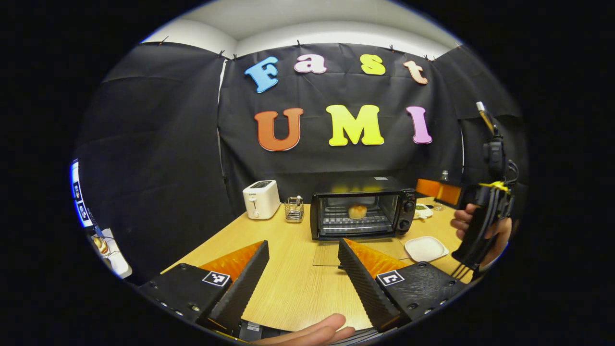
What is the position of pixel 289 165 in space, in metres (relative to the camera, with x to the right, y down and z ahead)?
(-0.100, -0.077, 0.941)

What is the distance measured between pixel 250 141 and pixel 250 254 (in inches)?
37.08

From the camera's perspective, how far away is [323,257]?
38.9 cm

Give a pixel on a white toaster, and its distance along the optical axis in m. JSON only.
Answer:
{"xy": [260, 198], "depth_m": 0.643}

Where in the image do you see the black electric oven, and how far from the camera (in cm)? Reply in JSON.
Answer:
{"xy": [362, 207], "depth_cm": 51.9}

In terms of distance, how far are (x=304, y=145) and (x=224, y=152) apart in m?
0.556

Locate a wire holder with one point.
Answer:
(294, 209)

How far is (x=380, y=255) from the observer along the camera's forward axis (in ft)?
0.326

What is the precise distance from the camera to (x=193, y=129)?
0.721 metres

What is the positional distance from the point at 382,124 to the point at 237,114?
3.172 ft

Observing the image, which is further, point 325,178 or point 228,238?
point 325,178

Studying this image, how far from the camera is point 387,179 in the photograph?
1.907ft

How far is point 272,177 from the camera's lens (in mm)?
964

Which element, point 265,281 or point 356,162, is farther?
point 356,162

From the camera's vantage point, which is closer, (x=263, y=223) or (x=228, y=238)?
(x=228, y=238)

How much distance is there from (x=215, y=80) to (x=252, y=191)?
100.3 centimetres

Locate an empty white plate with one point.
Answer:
[426, 248]

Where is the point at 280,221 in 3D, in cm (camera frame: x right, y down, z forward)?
(-10.7, 22.5, 64.1)

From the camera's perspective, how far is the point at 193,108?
2.235ft

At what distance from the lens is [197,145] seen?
76.1cm

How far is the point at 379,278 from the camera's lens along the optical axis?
0.063m
